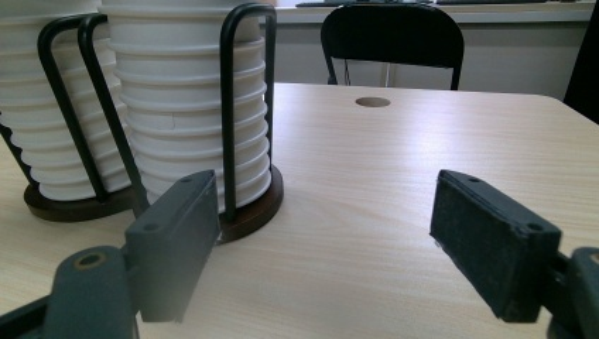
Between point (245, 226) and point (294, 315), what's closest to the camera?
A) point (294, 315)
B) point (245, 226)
A
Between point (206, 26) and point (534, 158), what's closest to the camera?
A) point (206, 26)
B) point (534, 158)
A
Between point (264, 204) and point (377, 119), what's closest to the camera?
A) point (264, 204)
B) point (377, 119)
A
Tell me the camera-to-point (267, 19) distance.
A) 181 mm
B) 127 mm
A
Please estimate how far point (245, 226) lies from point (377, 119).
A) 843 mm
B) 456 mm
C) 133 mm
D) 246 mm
D
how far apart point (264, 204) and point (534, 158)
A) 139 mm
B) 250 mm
B
